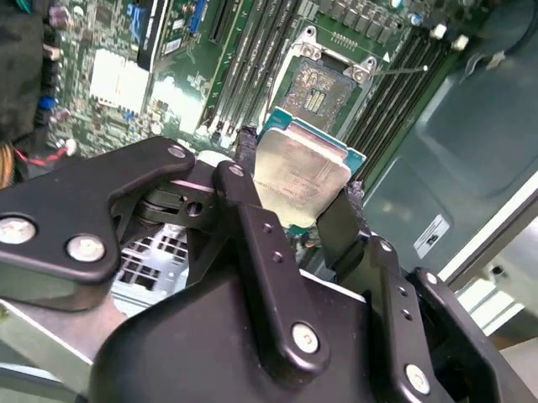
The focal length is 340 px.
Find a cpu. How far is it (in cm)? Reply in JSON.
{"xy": [297, 173], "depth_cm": 14.3}
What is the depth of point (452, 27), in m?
0.253
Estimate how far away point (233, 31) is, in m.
0.237
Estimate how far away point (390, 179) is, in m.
0.306
